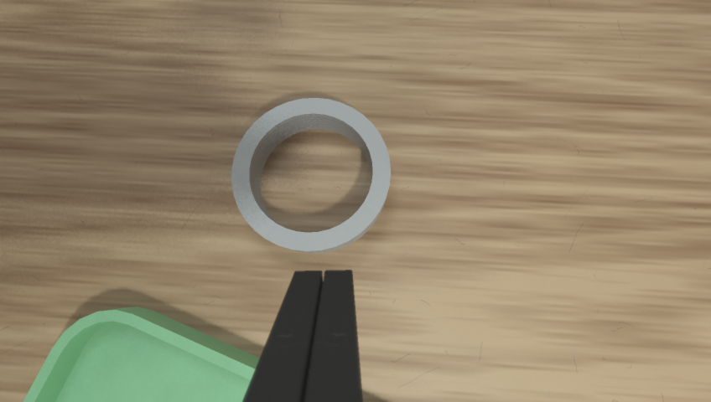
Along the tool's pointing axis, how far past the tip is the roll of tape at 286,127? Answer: 0.142 meters
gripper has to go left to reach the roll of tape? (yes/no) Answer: Yes
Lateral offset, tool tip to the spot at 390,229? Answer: Right by 0.033 meters
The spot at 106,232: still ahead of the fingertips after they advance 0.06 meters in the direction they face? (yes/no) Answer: Yes
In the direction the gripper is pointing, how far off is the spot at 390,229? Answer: 0.118 meters
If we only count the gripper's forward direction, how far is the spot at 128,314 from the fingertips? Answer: 0.079 meters
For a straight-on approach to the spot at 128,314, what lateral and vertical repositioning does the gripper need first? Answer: Left by 0.122 meters and down by 0.065 meters
